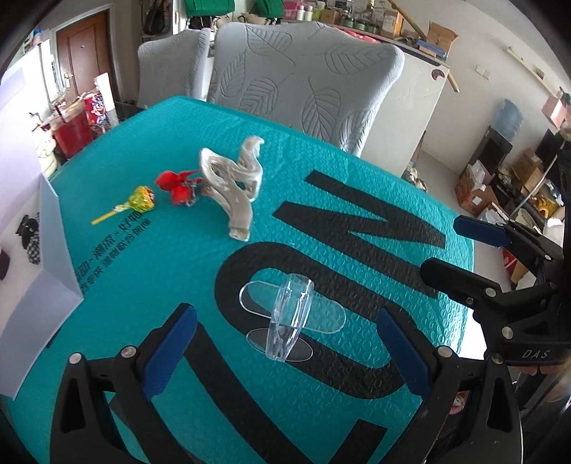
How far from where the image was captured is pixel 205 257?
172 millimetres

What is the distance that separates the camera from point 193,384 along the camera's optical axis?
11.5 centimetres

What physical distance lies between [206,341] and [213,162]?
15.3cm

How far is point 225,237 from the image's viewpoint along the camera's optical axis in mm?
185

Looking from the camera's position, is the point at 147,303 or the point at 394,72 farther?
the point at 394,72

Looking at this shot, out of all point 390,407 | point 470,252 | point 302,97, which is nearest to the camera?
point 390,407

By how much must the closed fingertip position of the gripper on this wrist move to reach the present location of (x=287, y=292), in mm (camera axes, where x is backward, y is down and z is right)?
(-14, -1, 2)

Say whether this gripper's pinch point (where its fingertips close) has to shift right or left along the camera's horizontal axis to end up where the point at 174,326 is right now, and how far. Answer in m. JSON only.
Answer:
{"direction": "left", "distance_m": 0.048}

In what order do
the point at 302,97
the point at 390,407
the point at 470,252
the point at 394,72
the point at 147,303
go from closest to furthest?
the point at 390,407
the point at 147,303
the point at 470,252
the point at 394,72
the point at 302,97

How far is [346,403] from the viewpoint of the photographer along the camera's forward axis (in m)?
0.12

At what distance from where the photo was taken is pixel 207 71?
53.8 cm

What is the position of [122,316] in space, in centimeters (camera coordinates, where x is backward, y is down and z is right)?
(-13.3, 5.9, -13.0)

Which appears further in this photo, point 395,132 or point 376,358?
point 395,132

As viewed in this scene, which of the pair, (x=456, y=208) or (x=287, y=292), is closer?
(x=287, y=292)

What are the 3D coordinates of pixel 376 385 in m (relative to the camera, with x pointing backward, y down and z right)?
(-0.121, 0.102, 0.065)

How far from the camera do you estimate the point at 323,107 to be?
0.38 meters

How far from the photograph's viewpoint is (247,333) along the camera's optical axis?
0.464ft

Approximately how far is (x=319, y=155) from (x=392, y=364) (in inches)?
9.53

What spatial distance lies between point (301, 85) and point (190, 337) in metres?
0.47

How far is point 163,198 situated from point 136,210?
1.31 inches

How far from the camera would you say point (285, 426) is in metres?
0.10

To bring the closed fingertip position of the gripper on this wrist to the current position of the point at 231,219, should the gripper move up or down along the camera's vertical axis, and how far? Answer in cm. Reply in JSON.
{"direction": "up", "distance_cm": 5.2}

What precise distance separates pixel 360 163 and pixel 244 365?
25.7 centimetres

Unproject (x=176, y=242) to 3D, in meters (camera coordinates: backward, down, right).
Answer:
(-0.177, 0.001, -0.095)

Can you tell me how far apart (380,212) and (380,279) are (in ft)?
0.25

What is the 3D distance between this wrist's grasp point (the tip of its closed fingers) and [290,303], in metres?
0.01

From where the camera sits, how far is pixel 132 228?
18.0cm
